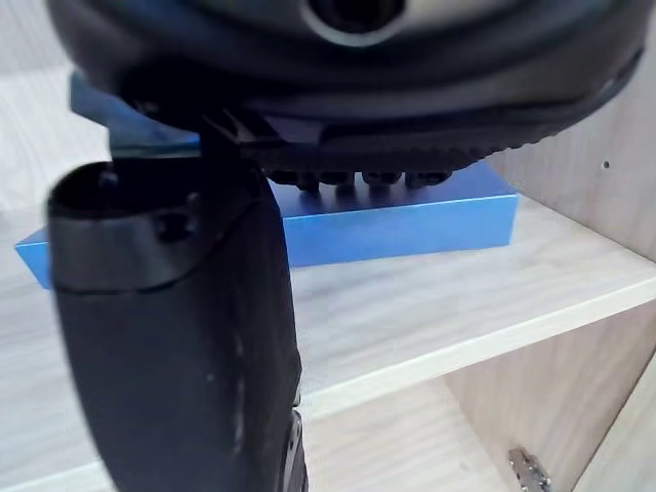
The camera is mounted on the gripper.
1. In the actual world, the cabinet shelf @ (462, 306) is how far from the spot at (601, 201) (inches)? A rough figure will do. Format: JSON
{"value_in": 4}
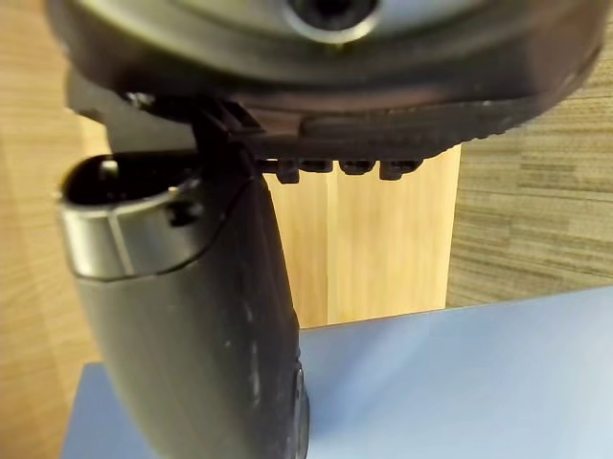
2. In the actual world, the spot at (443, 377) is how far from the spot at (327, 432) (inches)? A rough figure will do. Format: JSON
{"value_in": 2}
